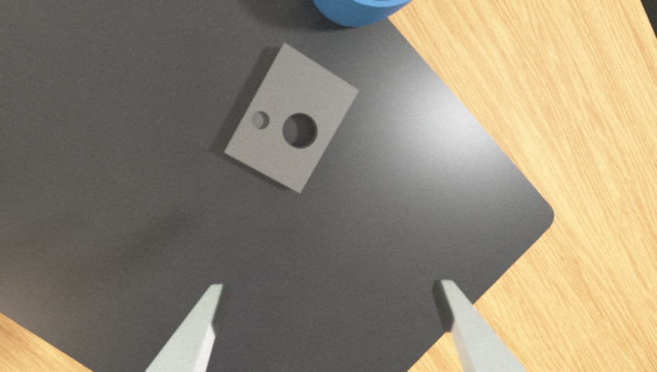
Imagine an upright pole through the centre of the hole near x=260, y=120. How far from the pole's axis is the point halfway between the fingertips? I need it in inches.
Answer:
2.5
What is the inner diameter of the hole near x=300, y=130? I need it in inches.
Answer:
1.0
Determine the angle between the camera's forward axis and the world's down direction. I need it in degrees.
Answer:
13
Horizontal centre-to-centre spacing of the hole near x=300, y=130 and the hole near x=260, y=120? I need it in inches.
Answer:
1.1
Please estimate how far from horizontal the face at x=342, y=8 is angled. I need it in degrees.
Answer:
88
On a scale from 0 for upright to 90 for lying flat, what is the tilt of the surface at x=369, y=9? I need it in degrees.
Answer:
0
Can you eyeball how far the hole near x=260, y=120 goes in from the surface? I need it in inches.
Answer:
0.3
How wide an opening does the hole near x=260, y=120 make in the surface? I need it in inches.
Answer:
0.5
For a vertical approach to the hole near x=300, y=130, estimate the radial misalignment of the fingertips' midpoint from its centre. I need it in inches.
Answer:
2.0
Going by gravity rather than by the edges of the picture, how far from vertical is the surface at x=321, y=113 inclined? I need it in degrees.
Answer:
90
